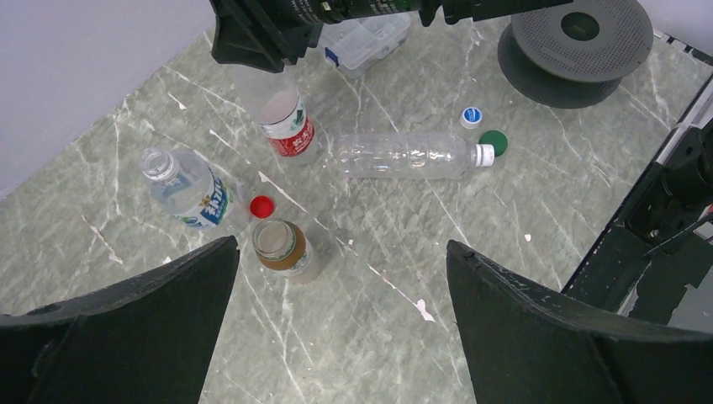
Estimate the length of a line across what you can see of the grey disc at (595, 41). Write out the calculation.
True span: about 19.1 cm
Edge pixels: (517, 41), (652, 41)
Span in pixels = 652 - 517 = 135 px
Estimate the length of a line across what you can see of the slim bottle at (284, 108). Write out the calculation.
True span: about 5.9 cm
Edge pixels: (257, 121), (302, 101)
Span in pixels = sqrt((302 - 257)^2 + (121 - 101)^2) = 49 px
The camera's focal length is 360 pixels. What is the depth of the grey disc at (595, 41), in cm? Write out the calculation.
Distance = focal length * true span / span in pixels = 360 * 19.1 / 135 = 50.9 cm
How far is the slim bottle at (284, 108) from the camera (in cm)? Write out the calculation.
Distance = focal length * true span / span in pixels = 360 * 5.9 / 49 = 43.3 cm
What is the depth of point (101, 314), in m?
0.070
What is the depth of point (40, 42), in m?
0.473
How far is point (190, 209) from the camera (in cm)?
38.8
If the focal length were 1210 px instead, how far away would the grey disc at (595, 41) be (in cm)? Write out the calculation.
Distance = focal length * true span / span in pixels = 1210 * 19.1 / 135 = 171.2 cm
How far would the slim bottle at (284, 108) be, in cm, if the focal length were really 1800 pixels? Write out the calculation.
Distance = focal length * true span / span in pixels = 1800 * 5.9 / 49 = 216.7 cm
